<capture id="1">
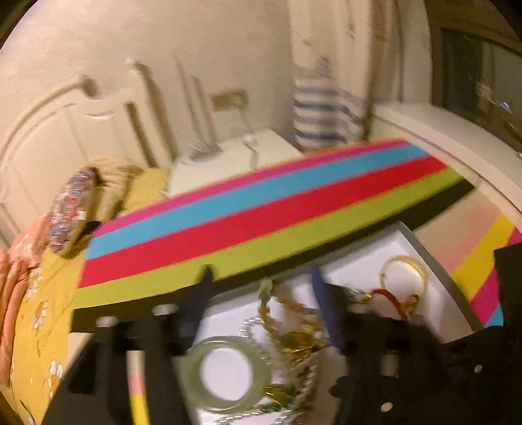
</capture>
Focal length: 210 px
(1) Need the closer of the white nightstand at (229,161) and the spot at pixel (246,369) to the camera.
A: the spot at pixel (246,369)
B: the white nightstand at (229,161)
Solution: A
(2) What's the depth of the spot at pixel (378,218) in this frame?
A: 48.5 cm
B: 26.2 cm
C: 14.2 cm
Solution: B
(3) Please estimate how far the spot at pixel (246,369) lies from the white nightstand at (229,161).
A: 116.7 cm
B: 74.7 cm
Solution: B
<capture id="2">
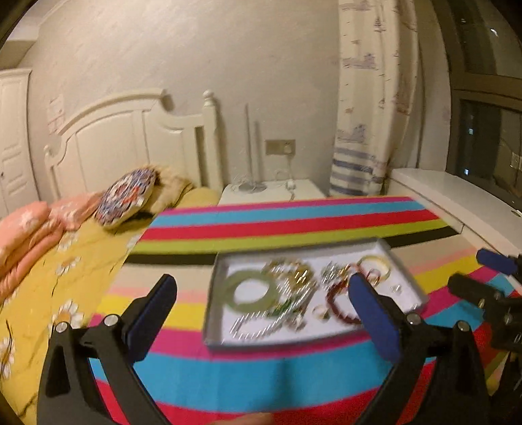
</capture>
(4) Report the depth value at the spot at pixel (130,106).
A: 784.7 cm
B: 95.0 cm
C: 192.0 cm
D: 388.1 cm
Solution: B
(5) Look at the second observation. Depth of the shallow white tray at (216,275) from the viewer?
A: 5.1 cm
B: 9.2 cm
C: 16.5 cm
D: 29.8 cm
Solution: D
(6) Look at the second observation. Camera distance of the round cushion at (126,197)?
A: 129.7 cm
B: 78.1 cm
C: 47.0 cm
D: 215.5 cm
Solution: B
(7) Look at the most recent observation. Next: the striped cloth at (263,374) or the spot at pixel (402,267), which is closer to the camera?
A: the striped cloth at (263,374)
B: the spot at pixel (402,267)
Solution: A
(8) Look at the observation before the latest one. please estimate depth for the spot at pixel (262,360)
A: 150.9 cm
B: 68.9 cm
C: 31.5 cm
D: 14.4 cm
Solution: D
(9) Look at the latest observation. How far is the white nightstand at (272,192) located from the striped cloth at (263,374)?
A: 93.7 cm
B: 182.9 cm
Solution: A
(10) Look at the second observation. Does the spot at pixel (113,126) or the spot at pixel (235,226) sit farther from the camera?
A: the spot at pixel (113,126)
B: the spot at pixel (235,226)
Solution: A
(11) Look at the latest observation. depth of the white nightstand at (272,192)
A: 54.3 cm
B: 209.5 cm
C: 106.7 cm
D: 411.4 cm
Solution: C
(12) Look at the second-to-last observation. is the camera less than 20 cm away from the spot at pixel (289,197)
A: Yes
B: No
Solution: B
